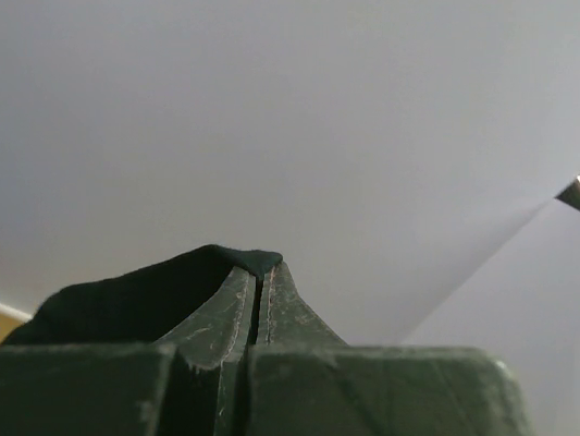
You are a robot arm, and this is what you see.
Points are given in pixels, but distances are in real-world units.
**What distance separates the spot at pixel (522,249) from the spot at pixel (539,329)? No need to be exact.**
Roughly 20 cm

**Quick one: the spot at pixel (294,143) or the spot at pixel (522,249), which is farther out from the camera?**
The spot at pixel (522,249)

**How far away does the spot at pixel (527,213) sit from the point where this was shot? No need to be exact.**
Roughly 108 cm

